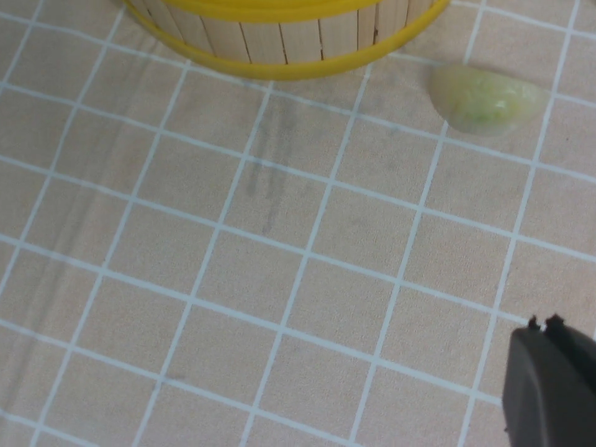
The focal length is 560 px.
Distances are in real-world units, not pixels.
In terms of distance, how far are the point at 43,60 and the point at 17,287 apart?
0.429ft

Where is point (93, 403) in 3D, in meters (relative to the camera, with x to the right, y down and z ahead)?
(-0.100, 0.089, 0.280)

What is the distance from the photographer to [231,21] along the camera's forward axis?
267mm

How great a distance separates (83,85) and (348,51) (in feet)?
0.49

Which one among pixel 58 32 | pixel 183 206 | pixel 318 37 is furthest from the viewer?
pixel 58 32

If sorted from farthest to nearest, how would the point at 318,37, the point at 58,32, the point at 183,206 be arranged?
1. the point at 58,32
2. the point at 183,206
3. the point at 318,37

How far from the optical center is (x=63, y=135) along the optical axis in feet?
1.05

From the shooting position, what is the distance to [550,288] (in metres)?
0.27

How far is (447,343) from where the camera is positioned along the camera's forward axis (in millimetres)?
271

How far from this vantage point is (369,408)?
0.27 metres

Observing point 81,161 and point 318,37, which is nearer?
point 318,37

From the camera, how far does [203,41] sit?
0.30 m

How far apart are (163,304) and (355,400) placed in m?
0.11

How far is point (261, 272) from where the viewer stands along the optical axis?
0.948 ft

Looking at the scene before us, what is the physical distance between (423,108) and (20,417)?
25.8 cm

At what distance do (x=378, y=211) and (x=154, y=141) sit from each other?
12.8 centimetres

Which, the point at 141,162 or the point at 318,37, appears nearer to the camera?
the point at 318,37

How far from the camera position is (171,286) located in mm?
292

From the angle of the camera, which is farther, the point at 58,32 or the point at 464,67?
the point at 58,32

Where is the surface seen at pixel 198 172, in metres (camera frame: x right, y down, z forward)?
(-0.053, -0.027, 0.306)

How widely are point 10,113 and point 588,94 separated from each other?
316mm

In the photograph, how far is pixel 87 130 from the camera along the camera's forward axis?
0.32 meters

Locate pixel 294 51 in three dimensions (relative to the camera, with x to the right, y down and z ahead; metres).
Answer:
(-0.002, -0.087, 0.287)
